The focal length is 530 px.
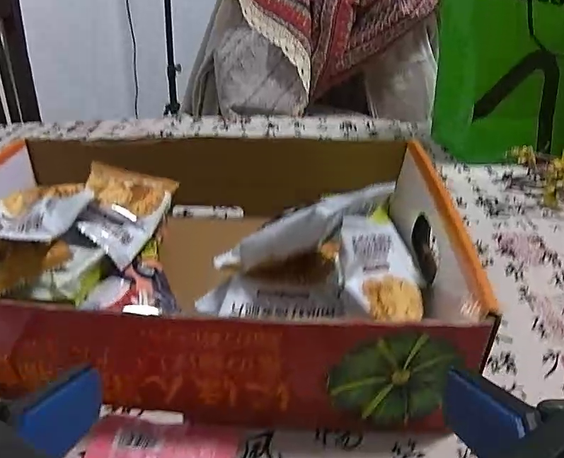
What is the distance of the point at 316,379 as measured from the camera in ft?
0.712

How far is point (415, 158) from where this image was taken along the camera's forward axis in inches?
14.70

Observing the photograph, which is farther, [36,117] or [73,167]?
[36,117]

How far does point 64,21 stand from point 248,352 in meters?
1.526

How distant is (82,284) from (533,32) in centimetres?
48.4

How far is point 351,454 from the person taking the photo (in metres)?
0.224

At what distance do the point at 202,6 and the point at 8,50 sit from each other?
31.32 inches

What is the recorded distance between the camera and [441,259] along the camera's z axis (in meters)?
0.281

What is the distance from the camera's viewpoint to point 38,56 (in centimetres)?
128.9

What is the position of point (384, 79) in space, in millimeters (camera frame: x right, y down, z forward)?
(243, -354, 1197)

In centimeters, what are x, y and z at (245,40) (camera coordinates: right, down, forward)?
(-7.9, -41.9, 111.8)

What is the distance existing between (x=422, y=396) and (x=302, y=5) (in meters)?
1.041

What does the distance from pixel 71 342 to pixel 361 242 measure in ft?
0.463

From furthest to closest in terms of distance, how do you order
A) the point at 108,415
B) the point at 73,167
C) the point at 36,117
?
the point at 36,117
the point at 73,167
the point at 108,415

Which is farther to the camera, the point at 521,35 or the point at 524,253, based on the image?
the point at 521,35

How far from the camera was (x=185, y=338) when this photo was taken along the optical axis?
0.683 ft

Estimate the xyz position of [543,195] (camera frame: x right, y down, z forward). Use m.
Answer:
(0.262, -0.036, 0.483)

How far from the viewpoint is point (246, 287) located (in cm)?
25.8

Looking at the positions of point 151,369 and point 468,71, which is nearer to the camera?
point 151,369

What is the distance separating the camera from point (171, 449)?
0.221m

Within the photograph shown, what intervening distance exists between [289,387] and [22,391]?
13.9 centimetres

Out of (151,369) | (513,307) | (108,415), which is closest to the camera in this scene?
(151,369)

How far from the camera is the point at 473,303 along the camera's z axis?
221 millimetres
